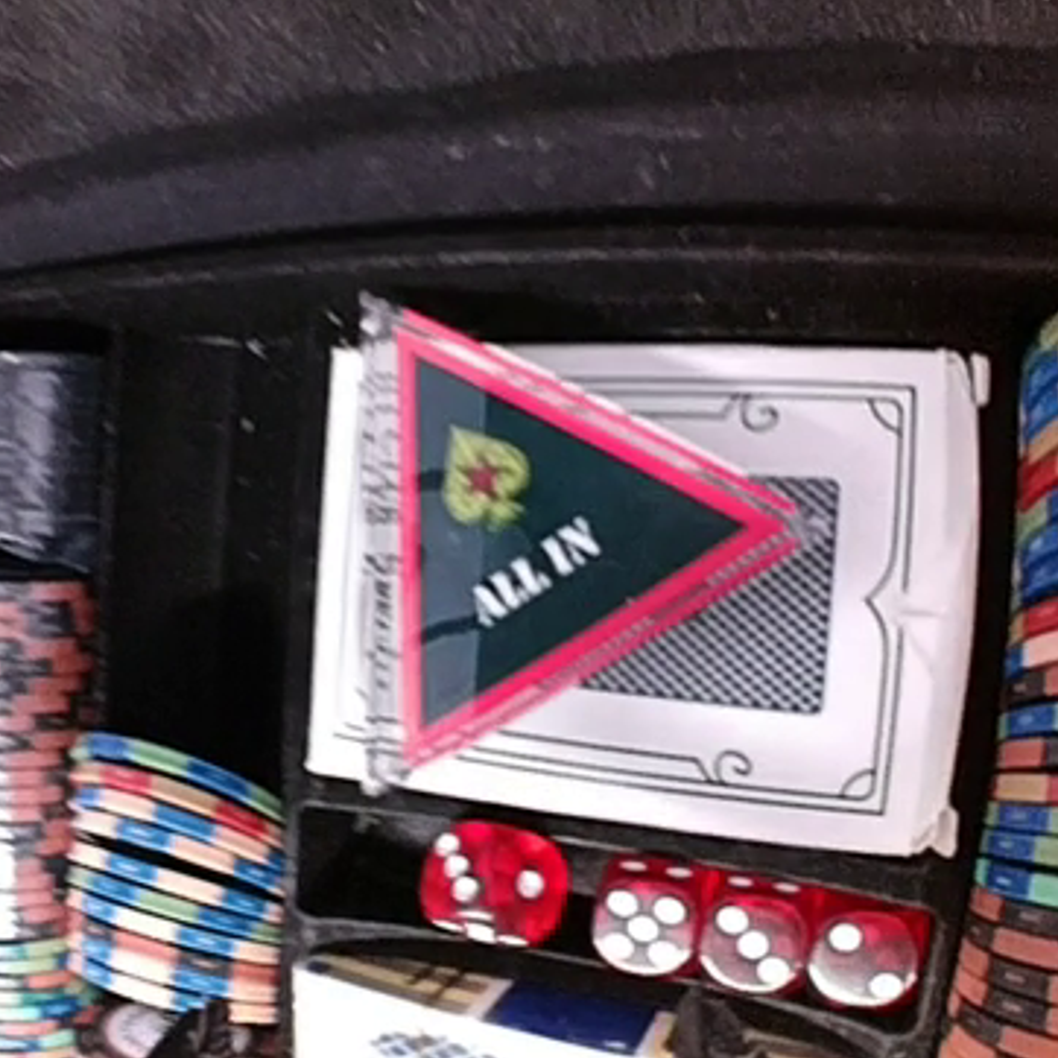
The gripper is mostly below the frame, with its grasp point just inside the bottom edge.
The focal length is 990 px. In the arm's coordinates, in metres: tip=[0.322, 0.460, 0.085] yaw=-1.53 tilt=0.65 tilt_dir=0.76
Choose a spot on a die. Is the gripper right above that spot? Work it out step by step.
Die: at (644, 925)
Going straight down, the gripper lands at: (599, 919)
Error right in the image: about 0.006 m
Error up in the image: about 0.000 m
Image right, in the arm's axes = (cos(yaw), sin(yaw)) = (cos(-1.53), sin(-1.53)) = (0.041, -0.999)
Image up, in the arm's axes = (-sin(yaw), cos(yaw)) = (0.999, 0.041)
Move = error right * image right + error up * image up = 0.006 * (0.041, -0.999) + 0.000 * (0.999, 0.041) = (0.000, -0.006) m
Goal = tip + move = (0.322, 0.460) + (0.000, -0.006) = (0.322, 0.454) m
Distance to move = sqrt(0.000^2 + (-0.006)^2) = 0.006 m
Lined up (within 0.02 m)? 0.006 < 0.02, so yes
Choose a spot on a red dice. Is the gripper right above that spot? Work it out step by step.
Red dice: at (495, 881)
Going straight down, the gripper lands at: (599, 919)
Error right in the image: about -0.017 m
Error up in the image: about 0.005 m
Image right, in the arm's axes = (cos(yaw), sin(yaw)) = (cos(-1.53), sin(-1.53)) = (0.041, -0.999)
Image up, in the arm's axes = (-sin(yaw), cos(yaw)) = (0.999, 0.041)
Move = error right * image right + error up * image up = -0.017 * (0.041, -0.999) + 0.005 * (0.999, 0.041) = (0.004, 0.017) m
Goal = tip + move = (0.322, 0.460) + (0.004, 0.017) = (0.326, 0.477) m
Distance to move = sqrt(0.004^2 + 0.017^2) = 0.017 m
Lined up (within 0.02 m)? 0.017 < 0.02, so yes
